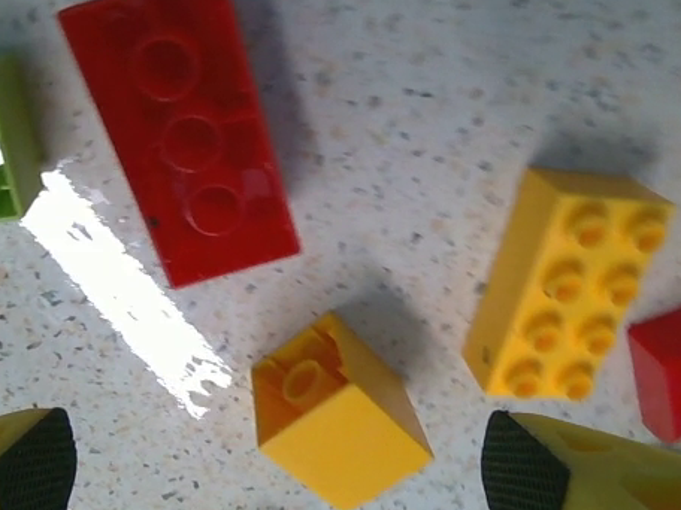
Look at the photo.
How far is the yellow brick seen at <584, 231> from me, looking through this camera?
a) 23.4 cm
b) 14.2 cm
b) 14.2 cm
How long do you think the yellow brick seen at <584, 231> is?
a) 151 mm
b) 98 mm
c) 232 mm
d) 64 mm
d) 64 mm
